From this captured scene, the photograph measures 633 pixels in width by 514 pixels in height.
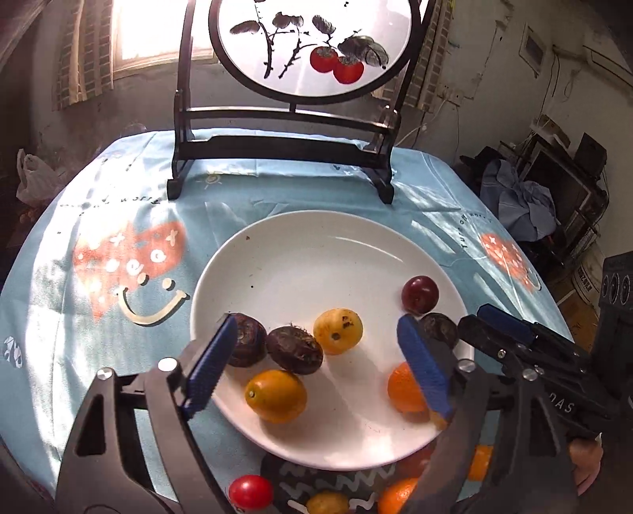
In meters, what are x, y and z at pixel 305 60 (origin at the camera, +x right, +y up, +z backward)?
(-0.016, 0.272, -0.270)

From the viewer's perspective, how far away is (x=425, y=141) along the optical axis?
1034 millimetres

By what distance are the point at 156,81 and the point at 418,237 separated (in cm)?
105.3

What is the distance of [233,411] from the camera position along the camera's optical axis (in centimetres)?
12.3

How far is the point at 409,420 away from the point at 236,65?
47.0 cm

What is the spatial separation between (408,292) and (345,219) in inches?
4.44

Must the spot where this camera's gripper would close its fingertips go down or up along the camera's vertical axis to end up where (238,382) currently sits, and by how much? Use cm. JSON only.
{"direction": "down", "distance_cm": 6.2}

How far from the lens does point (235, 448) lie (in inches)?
4.92

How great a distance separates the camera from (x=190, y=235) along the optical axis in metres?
0.248

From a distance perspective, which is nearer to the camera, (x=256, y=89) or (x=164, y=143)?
(x=256, y=89)

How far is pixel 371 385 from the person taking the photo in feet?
0.578

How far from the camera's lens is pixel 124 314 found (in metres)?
0.168

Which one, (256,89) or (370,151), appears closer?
(256,89)

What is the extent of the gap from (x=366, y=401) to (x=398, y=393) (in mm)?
28

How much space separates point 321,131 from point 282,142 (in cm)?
68.3

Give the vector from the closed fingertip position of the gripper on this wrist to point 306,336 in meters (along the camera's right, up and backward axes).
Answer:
(-0.007, -0.028, -0.040)

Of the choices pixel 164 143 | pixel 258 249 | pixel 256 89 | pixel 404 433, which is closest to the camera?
pixel 404 433

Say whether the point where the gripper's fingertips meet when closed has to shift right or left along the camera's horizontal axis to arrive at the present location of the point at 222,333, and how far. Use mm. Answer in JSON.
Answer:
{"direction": "left", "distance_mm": 39}

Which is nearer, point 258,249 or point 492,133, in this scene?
point 258,249

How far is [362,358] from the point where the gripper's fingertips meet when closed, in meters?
0.095

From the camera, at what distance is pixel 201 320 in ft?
0.537

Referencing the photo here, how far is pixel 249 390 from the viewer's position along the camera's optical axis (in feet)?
0.420

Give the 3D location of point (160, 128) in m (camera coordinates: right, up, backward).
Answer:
(-0.653, 0.510, -0.767)

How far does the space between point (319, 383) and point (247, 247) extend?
143mm

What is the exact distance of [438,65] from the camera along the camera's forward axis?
0.639m

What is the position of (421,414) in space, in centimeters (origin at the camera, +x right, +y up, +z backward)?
(8.6, -13.5, -15.3)

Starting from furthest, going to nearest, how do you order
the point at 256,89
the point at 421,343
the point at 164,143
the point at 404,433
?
the point at 164,143 > the point at 256,89 > the point at 404,433 > the point at 421,343
